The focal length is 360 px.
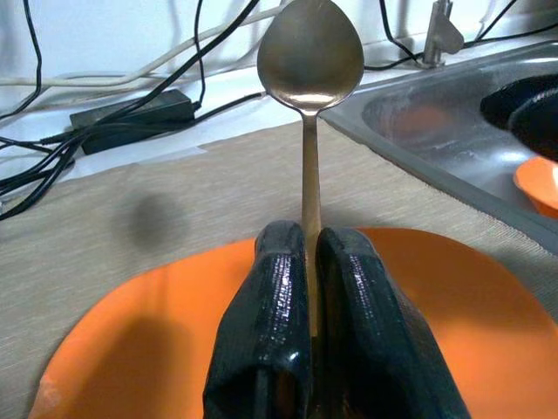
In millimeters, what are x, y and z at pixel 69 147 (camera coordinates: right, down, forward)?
(-203, -60, 332)

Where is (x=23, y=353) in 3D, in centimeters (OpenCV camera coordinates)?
(-13.7, 7.6, 18.5)

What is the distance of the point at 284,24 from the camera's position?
157mm

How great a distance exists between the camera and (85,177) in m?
0.340

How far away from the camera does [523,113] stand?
0.150 metres

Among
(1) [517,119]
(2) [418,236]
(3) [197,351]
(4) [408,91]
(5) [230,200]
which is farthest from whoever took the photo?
(4) [408,91]

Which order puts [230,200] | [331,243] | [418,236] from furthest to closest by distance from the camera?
[230,200] > [418,236] > [331,243]

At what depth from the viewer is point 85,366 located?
168 mm

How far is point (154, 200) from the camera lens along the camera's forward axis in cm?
29.9

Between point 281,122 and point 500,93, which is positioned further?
point 281,122

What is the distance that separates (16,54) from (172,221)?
10.90 inches

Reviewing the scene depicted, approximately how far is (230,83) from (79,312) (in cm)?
35.9

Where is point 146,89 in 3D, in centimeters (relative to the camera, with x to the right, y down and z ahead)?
(-16.4, -14.7, 42.2)

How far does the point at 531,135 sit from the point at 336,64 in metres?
0.090

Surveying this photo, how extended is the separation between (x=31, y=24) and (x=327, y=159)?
0.327m

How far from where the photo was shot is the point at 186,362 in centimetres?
17.3

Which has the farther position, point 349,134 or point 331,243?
point 349,134

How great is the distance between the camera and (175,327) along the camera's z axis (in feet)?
0.617

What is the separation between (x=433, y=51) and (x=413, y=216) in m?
0.401

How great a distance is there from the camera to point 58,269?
23.9cm

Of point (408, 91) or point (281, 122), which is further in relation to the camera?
point (408, 91)

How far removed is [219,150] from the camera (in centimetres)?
36.9

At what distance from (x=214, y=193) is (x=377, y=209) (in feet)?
0.445
